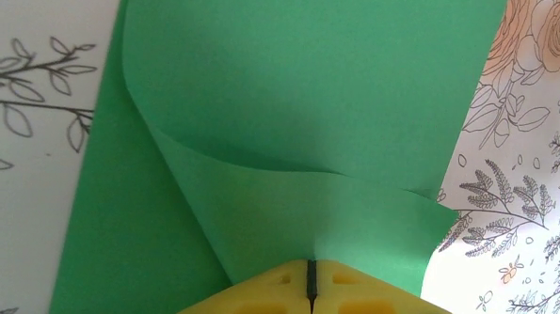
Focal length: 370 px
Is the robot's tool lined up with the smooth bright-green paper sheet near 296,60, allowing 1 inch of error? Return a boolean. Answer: false
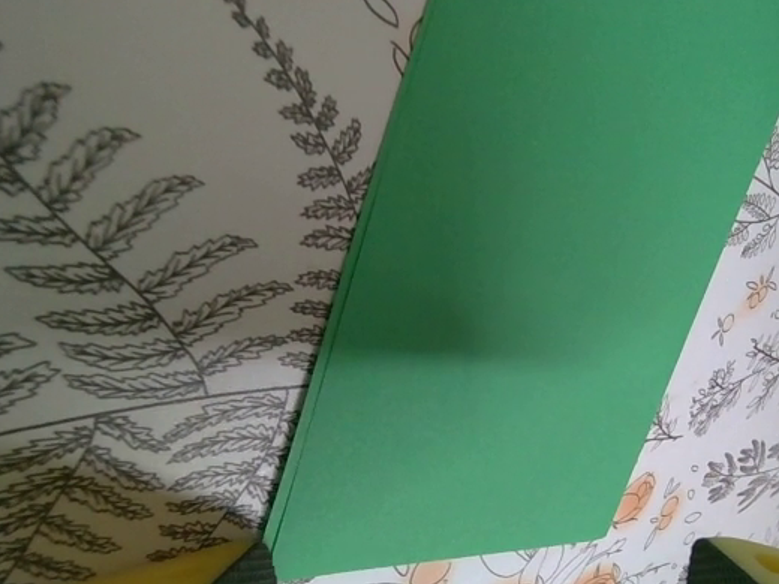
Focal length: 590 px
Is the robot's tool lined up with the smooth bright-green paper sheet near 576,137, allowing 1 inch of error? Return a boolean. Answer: false
